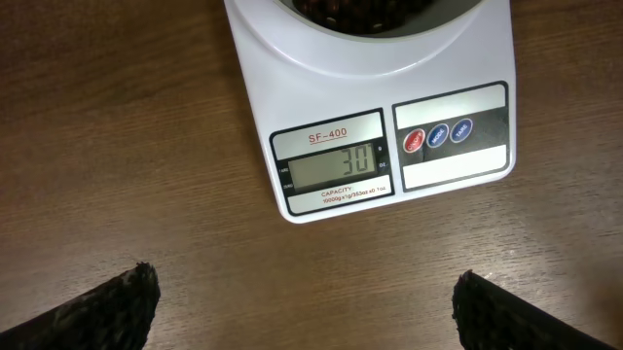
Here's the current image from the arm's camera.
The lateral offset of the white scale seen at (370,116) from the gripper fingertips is 3.4cm right.
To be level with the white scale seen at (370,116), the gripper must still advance 11.0cm.
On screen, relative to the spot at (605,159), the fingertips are lower.
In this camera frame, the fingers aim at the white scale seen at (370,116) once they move up.
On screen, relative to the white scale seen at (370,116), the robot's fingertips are lower.
